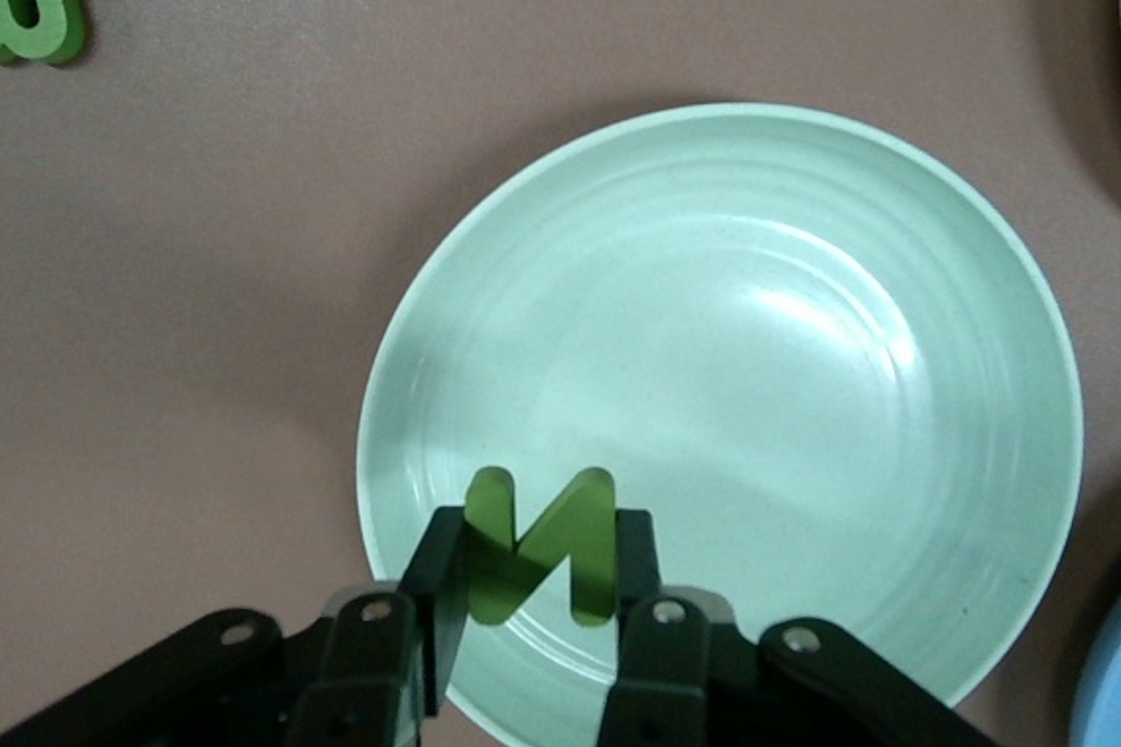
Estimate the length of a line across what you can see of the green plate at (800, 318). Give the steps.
True span ~ 19.1 cm
Opposite edges: (401, 302), (1082, 453)
Span in pixels = sqrt((1082 - 401)**2 + (453 - 302)**2) = 698 px
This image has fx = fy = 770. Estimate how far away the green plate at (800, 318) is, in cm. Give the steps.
Distance from the camera = focal length * true span / span in pixels = 770 * 19.1 / 698 = 21.1 cm
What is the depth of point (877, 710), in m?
0.094
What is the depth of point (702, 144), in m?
0.198
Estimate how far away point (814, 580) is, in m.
0.234
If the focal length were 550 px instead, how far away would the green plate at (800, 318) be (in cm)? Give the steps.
Distance from the camera = focal length * true span / span in pixels = 550 * 19.1 / 698 = 15.1 cm
